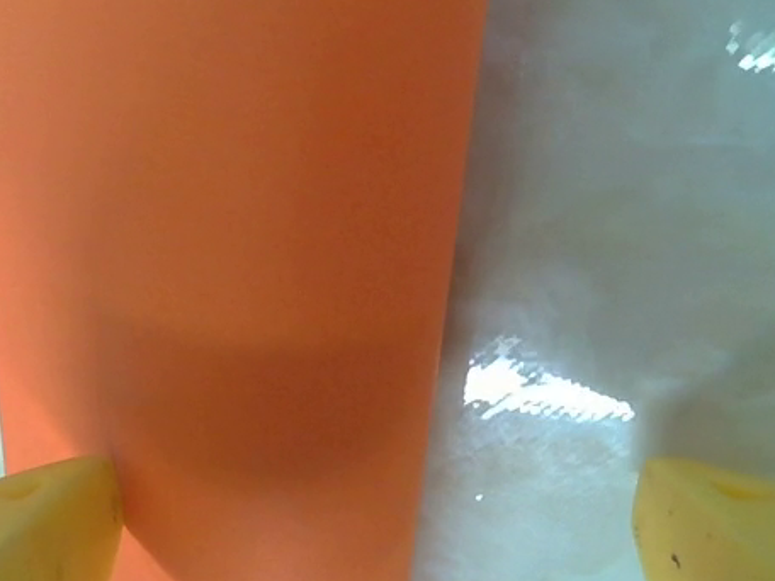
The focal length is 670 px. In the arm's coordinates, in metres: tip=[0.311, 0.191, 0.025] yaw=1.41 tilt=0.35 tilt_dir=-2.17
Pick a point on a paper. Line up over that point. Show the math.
Paper: pixel (213, 162)
Where the gripper would land: (382, 482)
Gap right in the image ~ -0.018 m
Gap up in the image ~ 0.047 m
Image right, in the arm's axes = (cos(yaw), sin(yaw)) = (cos(1.41), sin(1.41)) = (0.160, 0.987)
Image up, in the arm's axes = (-sin(yaw), cos(yaw)) = (-0.987, 0.160)
Move = gap right * image right + gap up * image up = -0.018 * (0.160, 0.987) + 0.047 * (-0.987, 0.160) = (-0.049, -0.010) m
Goal = tip + move = (0.311, 0.191) + (-0.049, -0.010) = (0.262, 0.181) m
Distance to move = sqrt((-0.049)**2 + (-0.010)**2) = 0.050 m
Lined up to begin with (within 0.02 m)? 0.050 >= 0.02, so no
